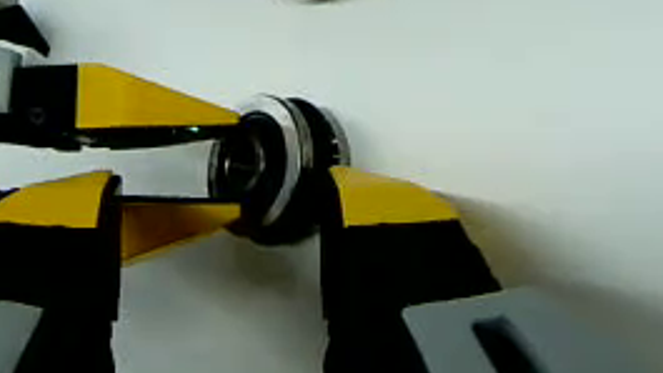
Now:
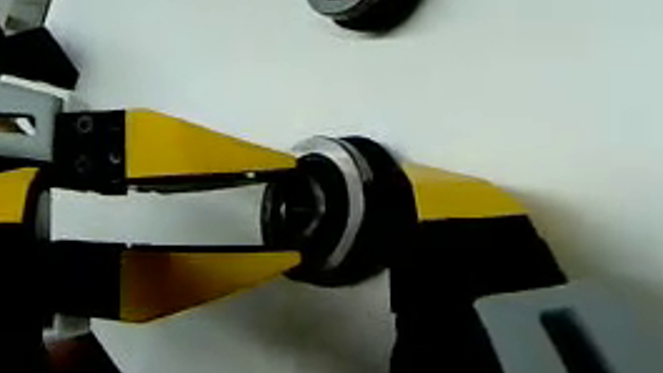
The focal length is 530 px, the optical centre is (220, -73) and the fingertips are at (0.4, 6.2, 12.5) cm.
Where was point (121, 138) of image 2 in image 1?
[73, 91]
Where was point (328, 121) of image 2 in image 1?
[270, 81]
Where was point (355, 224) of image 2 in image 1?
[292, 180]
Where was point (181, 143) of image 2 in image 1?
[129, 96]
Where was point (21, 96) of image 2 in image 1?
out of view
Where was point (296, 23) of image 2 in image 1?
out of view
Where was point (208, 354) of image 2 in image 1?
[160, 305]
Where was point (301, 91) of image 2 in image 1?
[245, 51]
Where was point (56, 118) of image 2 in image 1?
[13, 72]
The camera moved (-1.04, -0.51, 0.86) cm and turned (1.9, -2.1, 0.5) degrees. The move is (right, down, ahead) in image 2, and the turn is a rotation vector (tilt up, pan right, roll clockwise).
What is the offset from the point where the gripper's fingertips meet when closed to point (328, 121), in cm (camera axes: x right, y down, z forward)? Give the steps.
Match in image 1: (270, 81)
Lens distortion: too large to triangulate
Depth by eye ≈ 16.0 cm
Right of the camera ≈ 3.5 cm
Down from the camera ≈ 6.2 cm
From the fingertips = (right, down, depth) - fingertips = (3.5, 6.2, 16.0) - (0.4, 6.2, 12.5) = (3.1, 0.0, 3.5) cm
Is that point where the fingertips would close? no
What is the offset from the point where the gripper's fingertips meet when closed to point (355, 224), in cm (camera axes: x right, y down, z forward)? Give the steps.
Match in image 1: (292, 180)
Lens distortion: too large to triangulate
Depth by eye ≈ 11.0 cm
Right of the camera ≈ 3.2 cm
Down from the camera ≈ 7.1 cm
From the fingertips = (right, down, depth) - fingertips = (3.2, 7.1, 11.0) - (0.4, 6.2, 12.5) = (2.8, 0.9, -1.5) cm
Is that point where the fingertips would close? maybe
